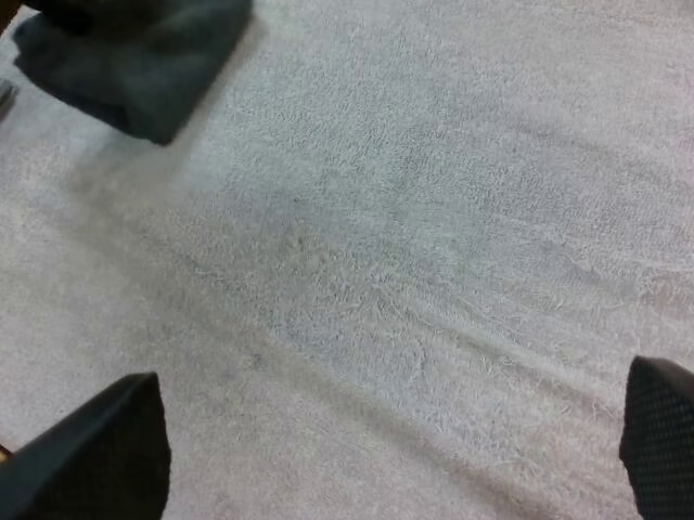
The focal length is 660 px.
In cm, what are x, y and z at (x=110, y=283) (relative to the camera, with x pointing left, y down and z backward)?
(18.7, 1.0, -50.7)

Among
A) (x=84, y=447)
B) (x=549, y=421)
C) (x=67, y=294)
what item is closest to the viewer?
(x=84, y=447)

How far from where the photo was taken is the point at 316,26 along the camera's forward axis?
1.783 ft

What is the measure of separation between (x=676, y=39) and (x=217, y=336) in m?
0.367

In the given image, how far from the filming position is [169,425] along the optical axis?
44.2 centimetres

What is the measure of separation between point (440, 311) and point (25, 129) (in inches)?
16.76

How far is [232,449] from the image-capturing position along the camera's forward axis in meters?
0.424

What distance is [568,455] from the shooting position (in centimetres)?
36.3

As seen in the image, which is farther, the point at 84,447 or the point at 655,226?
the point at 655,226

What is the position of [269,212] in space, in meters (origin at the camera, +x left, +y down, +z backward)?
(0.063, -0.042, -0.487)

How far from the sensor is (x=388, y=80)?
500 millimetres

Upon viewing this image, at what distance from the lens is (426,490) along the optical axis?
0.379 metres

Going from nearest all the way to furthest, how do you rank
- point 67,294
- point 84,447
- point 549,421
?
point 84,447
point 549,421
point 67,294

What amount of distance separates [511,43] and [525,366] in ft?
0.781

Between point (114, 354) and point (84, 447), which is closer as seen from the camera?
point (84, 447)

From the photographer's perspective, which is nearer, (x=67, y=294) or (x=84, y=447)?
(x=84, y=447)

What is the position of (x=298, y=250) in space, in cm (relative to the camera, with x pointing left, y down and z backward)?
(4.0, -1.4, -46.7)

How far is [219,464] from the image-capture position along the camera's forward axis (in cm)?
42.3

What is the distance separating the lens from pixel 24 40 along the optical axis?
506 millimetres

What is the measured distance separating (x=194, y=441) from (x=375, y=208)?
0.649 feet

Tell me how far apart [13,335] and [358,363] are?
0.928 ft

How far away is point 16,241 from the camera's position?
21.79 inches

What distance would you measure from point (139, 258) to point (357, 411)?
8.51 inches
